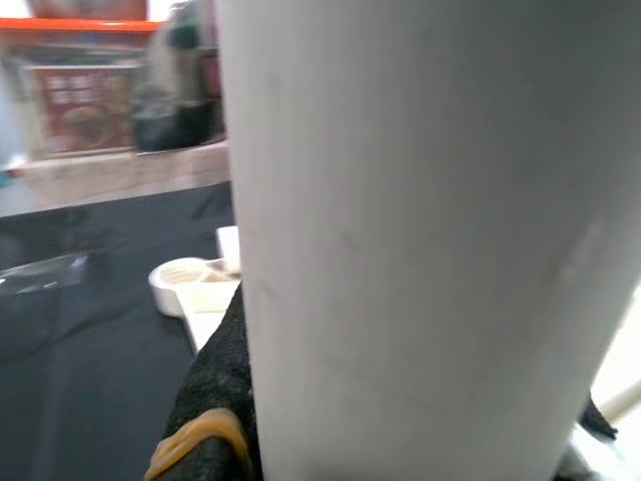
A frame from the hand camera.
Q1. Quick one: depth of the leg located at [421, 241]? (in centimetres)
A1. 4.5 centimetres

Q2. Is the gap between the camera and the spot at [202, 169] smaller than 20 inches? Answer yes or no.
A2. No

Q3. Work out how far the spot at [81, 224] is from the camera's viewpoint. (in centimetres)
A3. 57.5 centimetres

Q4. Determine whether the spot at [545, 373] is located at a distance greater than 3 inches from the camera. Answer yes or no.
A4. No

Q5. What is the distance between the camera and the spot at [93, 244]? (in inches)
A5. 20.3 inches

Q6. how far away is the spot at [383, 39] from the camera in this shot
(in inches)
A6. 1.5 inches

